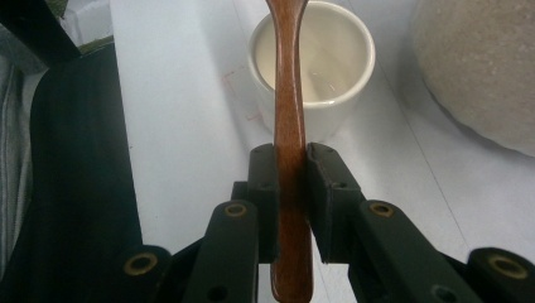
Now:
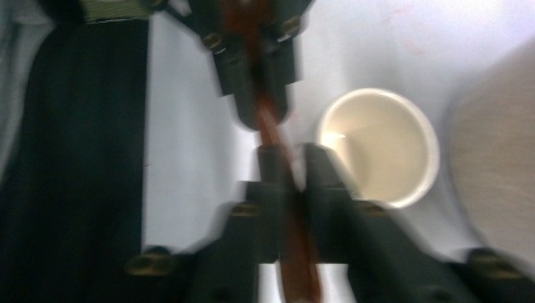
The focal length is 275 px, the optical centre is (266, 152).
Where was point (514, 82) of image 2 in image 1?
out of view
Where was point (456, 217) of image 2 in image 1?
[445, 124]
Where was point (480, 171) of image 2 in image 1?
[439, 58]
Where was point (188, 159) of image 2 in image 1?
[166, 136]
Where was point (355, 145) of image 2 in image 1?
[317, 80]
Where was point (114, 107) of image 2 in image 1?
[109, 121]
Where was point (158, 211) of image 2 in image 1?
[148, 188]
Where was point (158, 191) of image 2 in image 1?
[144, 170]
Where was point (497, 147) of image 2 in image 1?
[444, 24]
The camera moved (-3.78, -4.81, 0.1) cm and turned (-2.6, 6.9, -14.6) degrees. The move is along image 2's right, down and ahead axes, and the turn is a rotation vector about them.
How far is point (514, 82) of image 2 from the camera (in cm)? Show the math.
Same point in image 1: out of view, so can't triangulate
Depth by eye ≈ 15.6 cm
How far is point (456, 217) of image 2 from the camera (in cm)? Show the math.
Same point in image 1: (445, 124)
Lens distortion: small
With the camera's turn undone = (445, 124) rotated by (2.6, -6.9, 14.6) degrees = (404, 153)
Parallax in y = 153 - 217 = -64 px
Pixels from centre = 153 - 152 = 1 px
Depth = (focal length × move down - pixels from centre × move ahead) / parallax = (275 × (-4.81) - 1 × 0.1) / (-64) = (-1322.75 - 0.1) / (-64) = -1322.85 / (-64) = 20.7 cm
